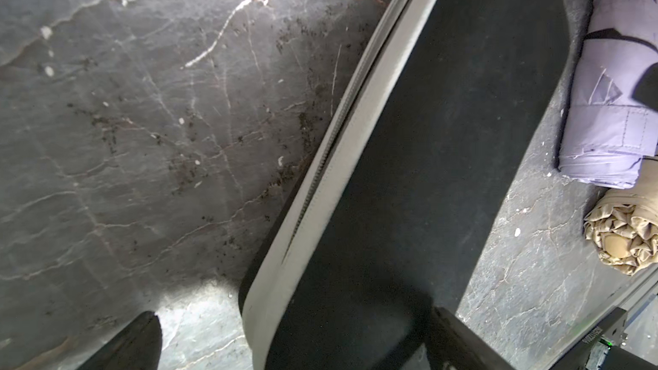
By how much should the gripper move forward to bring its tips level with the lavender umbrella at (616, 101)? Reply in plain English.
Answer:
Along the gripper's pointing direction, the lavender umbrella at (616, 101) lies ahead of the fingertips by 14.3cm.
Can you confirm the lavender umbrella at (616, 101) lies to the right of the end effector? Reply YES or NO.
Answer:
YES
